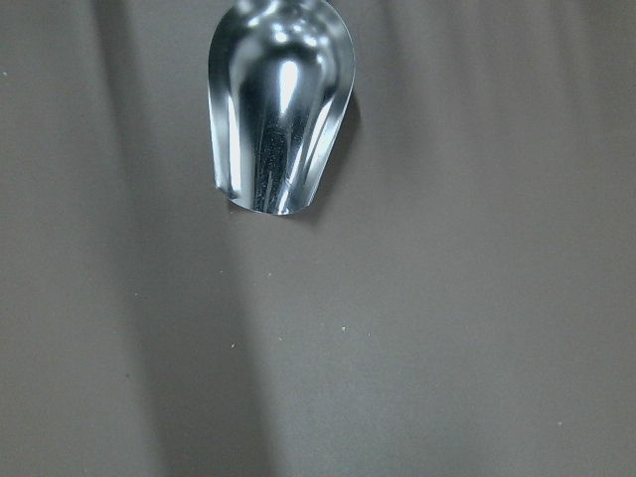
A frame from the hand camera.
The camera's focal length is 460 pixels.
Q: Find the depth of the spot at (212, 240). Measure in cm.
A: 33.9 cm
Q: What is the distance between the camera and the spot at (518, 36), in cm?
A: 33.2 cm
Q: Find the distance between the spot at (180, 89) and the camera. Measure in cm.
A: 33.5 cm
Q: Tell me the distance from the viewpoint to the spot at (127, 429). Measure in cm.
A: 34.5 cm
